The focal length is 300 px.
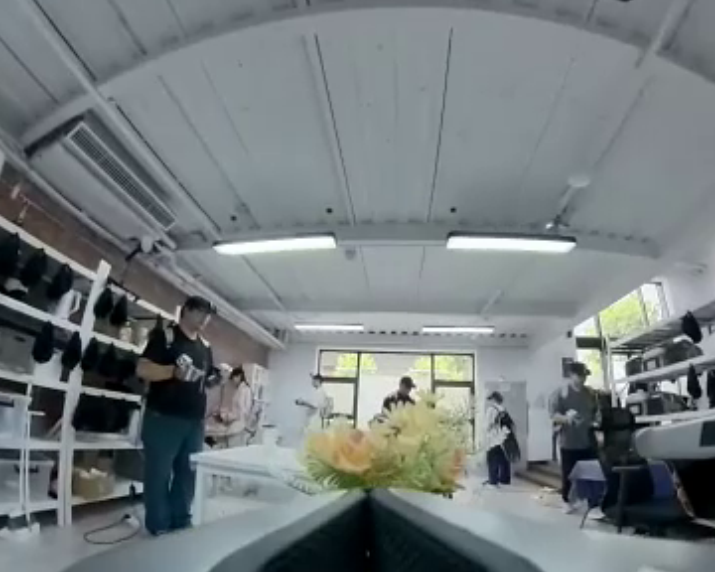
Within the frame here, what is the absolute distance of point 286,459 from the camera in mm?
1266

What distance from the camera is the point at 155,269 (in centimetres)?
319.1

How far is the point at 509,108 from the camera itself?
1805 millimetres

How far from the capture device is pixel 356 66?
1.70 m

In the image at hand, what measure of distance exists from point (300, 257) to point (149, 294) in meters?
1.89

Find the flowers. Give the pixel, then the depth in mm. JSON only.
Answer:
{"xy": [386, 447], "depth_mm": 206}

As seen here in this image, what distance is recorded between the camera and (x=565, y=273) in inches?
138.67

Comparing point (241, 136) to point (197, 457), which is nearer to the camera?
point (197, 457)

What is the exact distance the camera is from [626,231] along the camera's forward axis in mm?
2616

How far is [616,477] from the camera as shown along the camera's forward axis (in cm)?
121.7

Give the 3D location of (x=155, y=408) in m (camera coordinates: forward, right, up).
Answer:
(1.620, -1.323, -0.743)

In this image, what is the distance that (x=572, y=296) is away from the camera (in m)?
4.10

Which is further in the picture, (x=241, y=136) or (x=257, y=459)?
(x=241, y=136)

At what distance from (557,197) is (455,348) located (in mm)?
3361

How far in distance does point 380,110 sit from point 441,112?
16.29 inches

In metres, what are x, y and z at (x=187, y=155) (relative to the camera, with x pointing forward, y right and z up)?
(2.333, -1.422, 1.146)

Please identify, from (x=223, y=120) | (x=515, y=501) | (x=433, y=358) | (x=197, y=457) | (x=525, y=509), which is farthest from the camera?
(x=433, y=358)

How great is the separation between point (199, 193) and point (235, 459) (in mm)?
2518
